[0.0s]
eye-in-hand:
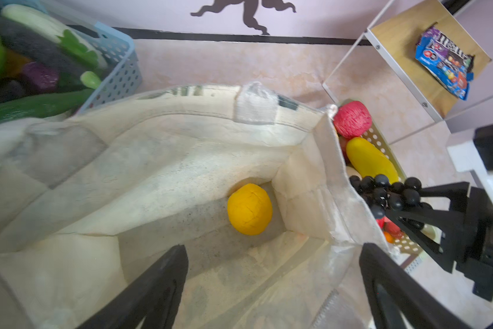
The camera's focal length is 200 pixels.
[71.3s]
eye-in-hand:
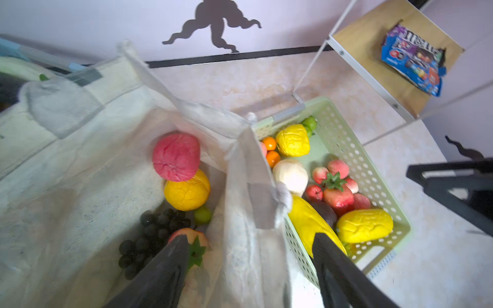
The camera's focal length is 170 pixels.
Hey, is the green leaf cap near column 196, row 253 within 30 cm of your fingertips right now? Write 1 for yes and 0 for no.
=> 1
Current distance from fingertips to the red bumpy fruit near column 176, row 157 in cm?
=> About 17.3 cm
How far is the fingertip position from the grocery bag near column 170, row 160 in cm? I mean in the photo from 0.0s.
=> About 17.3 cm
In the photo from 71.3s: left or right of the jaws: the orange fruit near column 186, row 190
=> Left
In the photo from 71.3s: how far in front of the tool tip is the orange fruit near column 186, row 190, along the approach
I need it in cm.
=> About 15.6 cm
